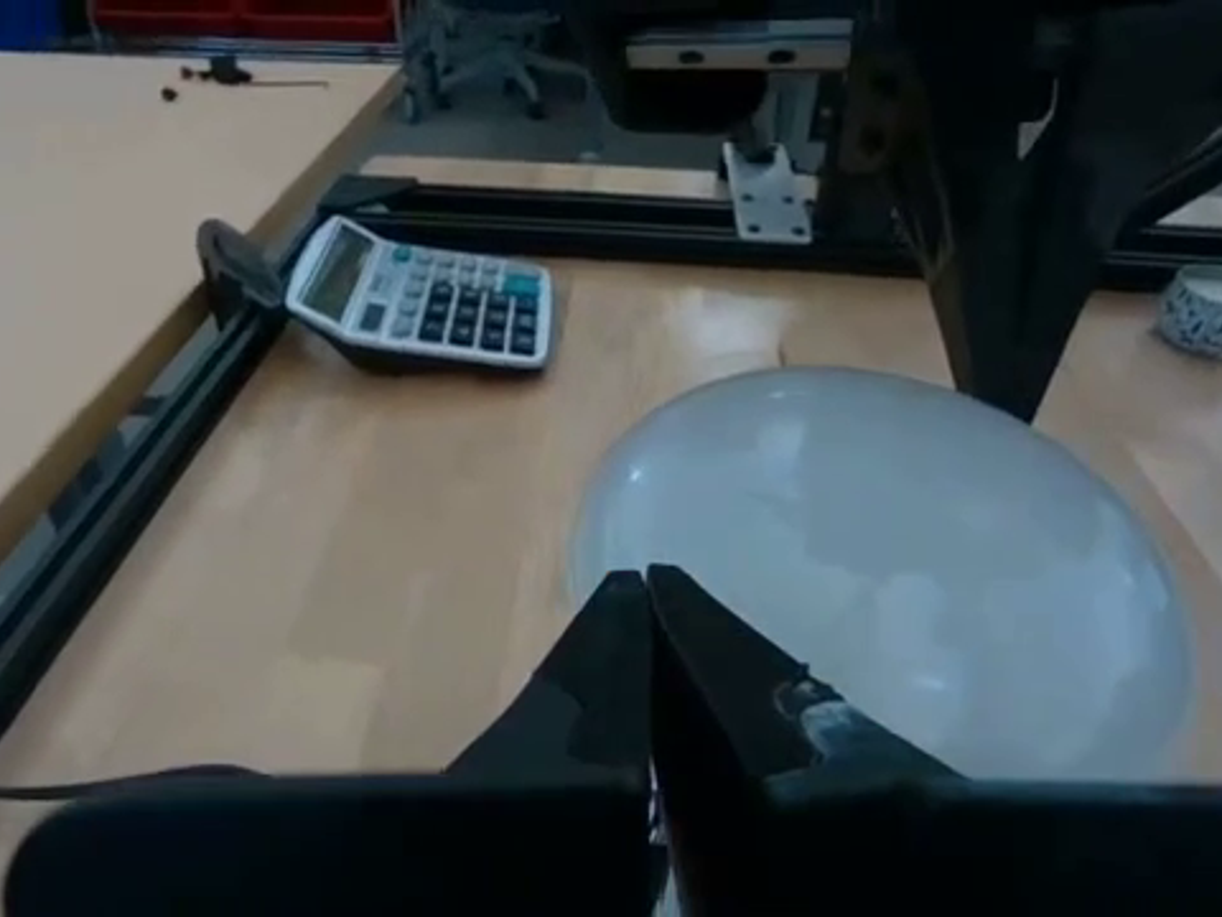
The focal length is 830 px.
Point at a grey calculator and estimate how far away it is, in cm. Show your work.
Pixel: (426, 289)
Edge pixels: (289, 275), (554, 339)
Size in pixels = sqrt((554 - 289)^2 + (339 - 275)^2) = 273 px
True size ≈ 14.8 cm
Distance = focal length * true size / size in pixels = 830 * 14.8 / 273 = 45.0 cm
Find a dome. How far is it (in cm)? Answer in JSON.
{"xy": [884, 574], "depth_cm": 12.3}
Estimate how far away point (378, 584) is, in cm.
33.9
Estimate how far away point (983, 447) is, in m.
0.139
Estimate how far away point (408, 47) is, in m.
3.170
